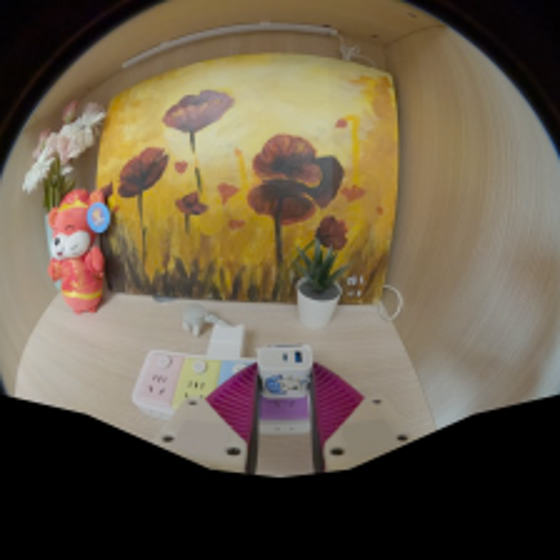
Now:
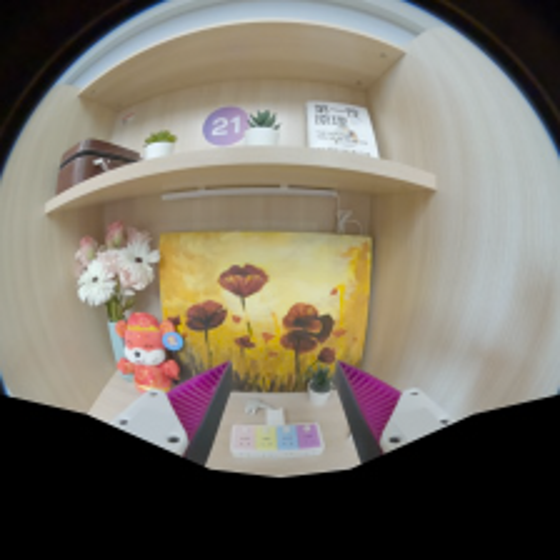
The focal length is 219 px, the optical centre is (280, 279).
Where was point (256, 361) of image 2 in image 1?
[209, 238]
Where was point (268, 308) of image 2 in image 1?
[230, 144]
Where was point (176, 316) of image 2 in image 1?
[109, 183]
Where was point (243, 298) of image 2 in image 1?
[193, 134]
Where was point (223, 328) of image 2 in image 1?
[162, 185]
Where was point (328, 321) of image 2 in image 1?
[333, 167]
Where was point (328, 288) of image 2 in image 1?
[332, 118]
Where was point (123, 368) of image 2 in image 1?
[52, 272]
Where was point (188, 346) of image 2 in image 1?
[119, 224]
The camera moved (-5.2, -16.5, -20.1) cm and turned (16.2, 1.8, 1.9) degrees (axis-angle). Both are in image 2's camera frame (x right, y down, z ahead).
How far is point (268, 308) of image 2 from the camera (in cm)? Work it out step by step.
Same point in image 1: (230, 144)
Lens distortion: too large to triangulate
Estimated depth ≈ 48.0 cm
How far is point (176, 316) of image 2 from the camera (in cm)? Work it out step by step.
Same point in image 1: (109, 183)
Lens distortion: too large to triangulate
Estimated depth ≈ 47.7 cm
